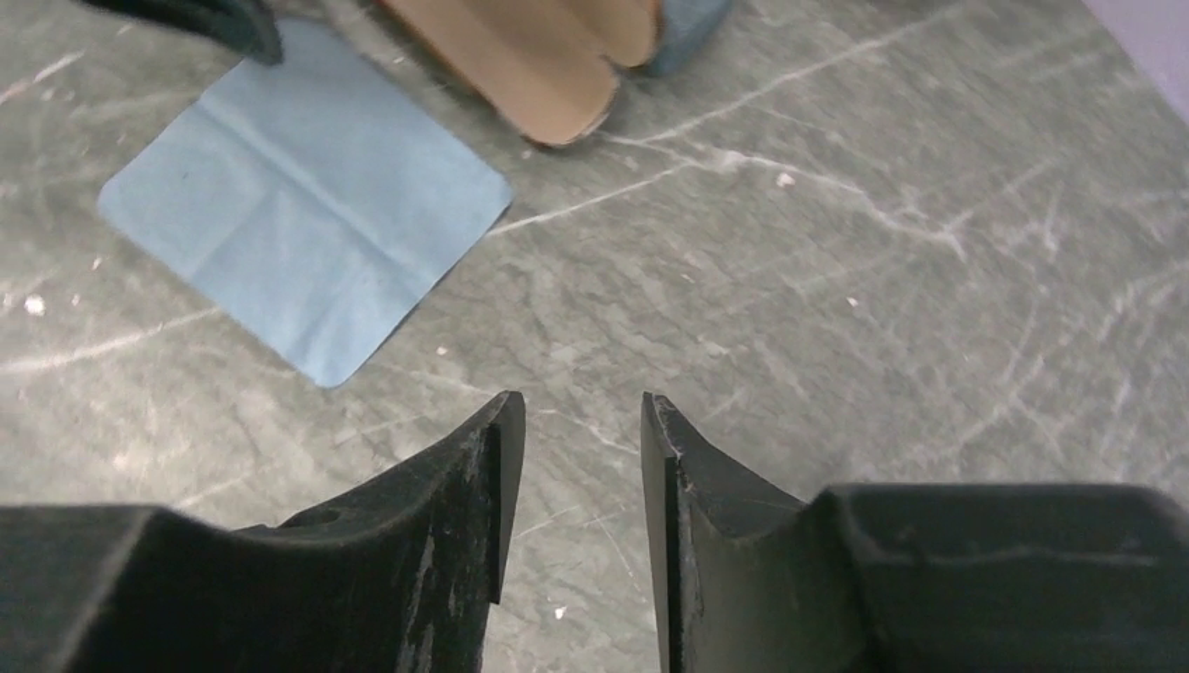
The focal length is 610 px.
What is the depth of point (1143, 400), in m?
0.36
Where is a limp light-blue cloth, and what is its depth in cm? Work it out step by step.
Pixel: (307, 199)
Opposite edges: (195, 104), (420, 298)
Size in the image = √((420 − 195)² + (298 − 104)²) = 297 px
Actual size ≈ 13.9 cm
Distance = focal length × actual size / size in the image = 610 × 13.9 / 297 = 28.5 cm
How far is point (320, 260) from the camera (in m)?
0.28
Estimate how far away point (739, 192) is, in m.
0.33
